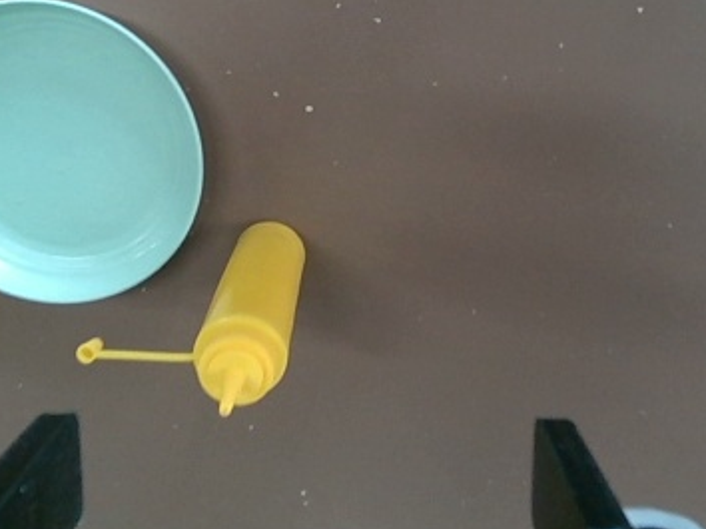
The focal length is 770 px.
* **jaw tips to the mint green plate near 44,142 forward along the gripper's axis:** 34.3 cm
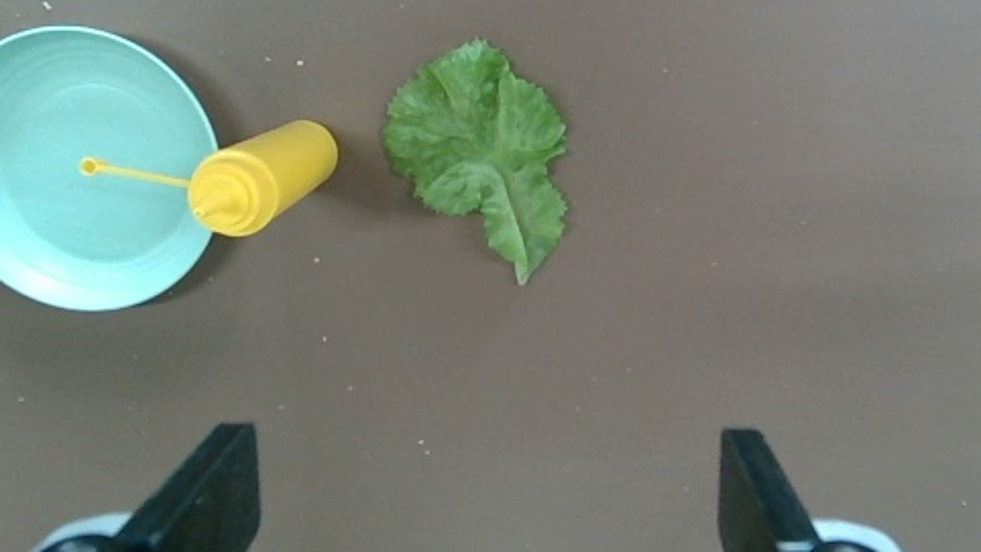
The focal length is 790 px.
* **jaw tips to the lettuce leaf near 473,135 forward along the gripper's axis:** 39.0 cm
